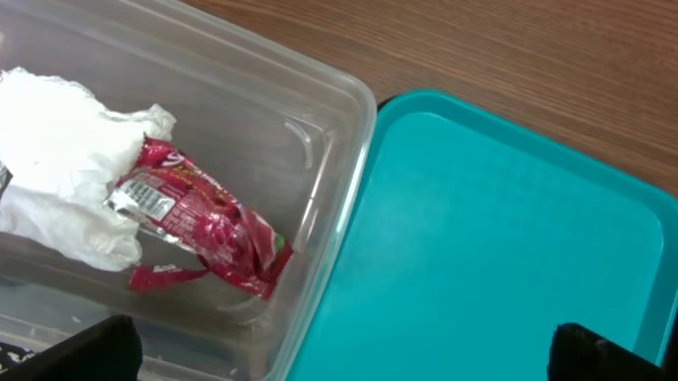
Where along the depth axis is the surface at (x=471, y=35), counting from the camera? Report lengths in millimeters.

Around 357 millimeters

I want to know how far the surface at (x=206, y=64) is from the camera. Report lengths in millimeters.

Around 317 millimeters

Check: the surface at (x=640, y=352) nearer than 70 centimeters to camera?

Yes

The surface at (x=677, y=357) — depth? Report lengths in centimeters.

Around 36.5 centimeters

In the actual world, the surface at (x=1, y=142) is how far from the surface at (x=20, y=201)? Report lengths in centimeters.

Around 3.8 centimeters

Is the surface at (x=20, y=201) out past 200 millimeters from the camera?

Yes

